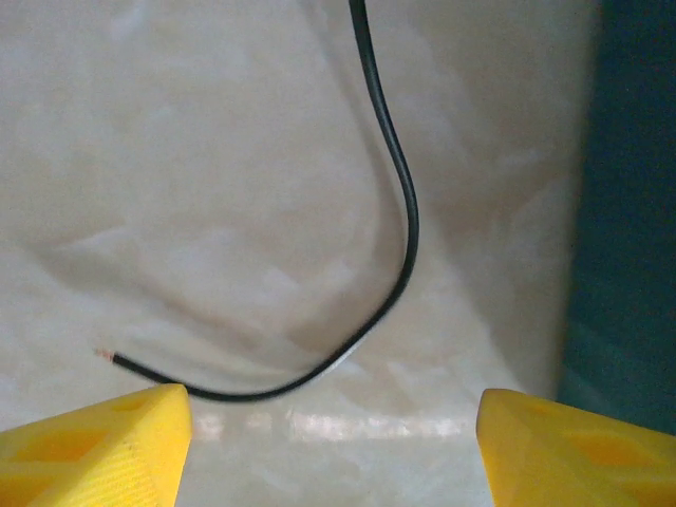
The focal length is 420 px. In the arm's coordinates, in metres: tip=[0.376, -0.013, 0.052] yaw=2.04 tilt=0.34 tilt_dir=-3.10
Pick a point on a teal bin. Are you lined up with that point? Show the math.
Teal bin: pixel (623, 211)
Where the gripper would land: (316, 348)
Gap right in the image ≈ 0.079 m
Gap up in the image ≈ 0.044 m
Image right, in the arm's axes = (cos(yaw), sin(yaw)) = (cos(2.04), sin(2.04)) = (-0.452, 0.892)
Image up, in the arm's axes = (-sin(yaw), cos(yaw)) = (-0.892, -0.452)
Move = gap right · image right + gap up · image up = 0.079 · (-0.452, 0.892) + 0.044 · (-0.892, -0.452) = (-0.075, 0.051) m
Goal = tip + move = (0.376, -0.013) + (-0.075, 0.051) = (0.301, 0.038) m
Distance to move = √((-0.075)² + 0.051²) = 0.091 m
Lined up (within 0.02 m)? 0.091 ≥ 0.02, so no
